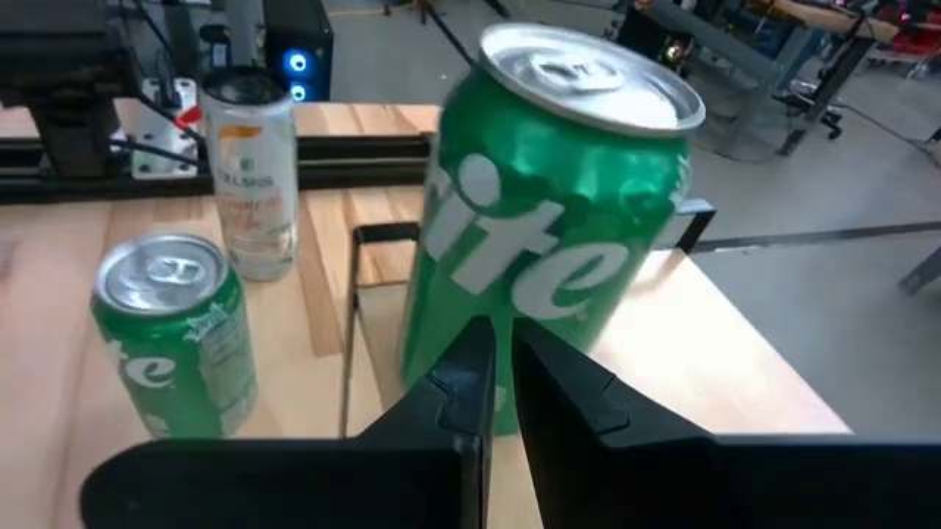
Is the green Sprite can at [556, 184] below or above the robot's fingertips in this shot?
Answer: above
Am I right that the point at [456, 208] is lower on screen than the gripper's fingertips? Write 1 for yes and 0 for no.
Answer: 0
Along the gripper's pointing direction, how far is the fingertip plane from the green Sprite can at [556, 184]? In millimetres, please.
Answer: 5
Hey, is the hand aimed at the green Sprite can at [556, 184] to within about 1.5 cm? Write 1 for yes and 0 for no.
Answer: 0
